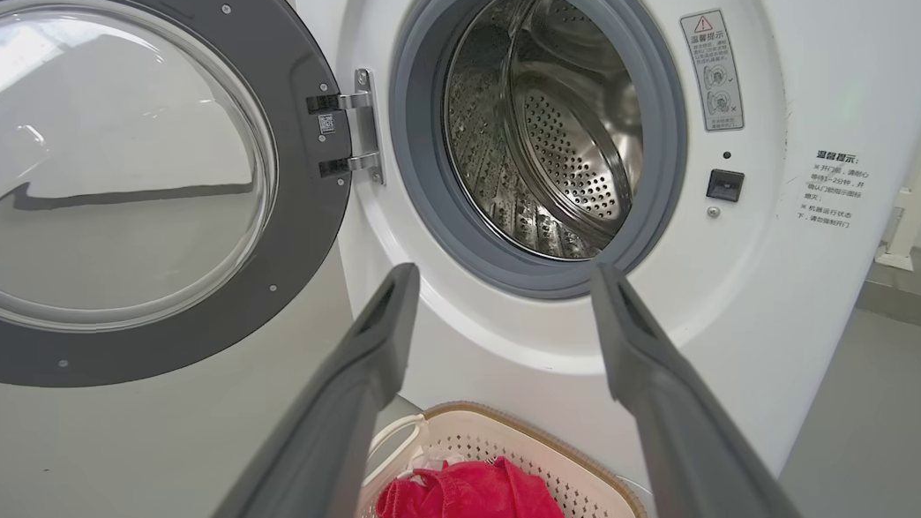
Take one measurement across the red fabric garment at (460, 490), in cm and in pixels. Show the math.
True size ≈ 17.3 cm
Edge pixels: (383, 490), (547, 490)
Size in the image = 547 - 383 = 164 px
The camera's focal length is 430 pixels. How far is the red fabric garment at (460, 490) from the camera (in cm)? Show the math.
Distance = focal length · true size / size in the image = 430 · 17.3 / 164 = 45.4 cm
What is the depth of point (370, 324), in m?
0.080
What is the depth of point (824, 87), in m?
0.245
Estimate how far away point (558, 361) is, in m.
0.456
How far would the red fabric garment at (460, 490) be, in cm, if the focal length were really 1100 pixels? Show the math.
Distance = focal length · true size / size in the image = 1100 · 17.3 / 164 = 116.0 cm
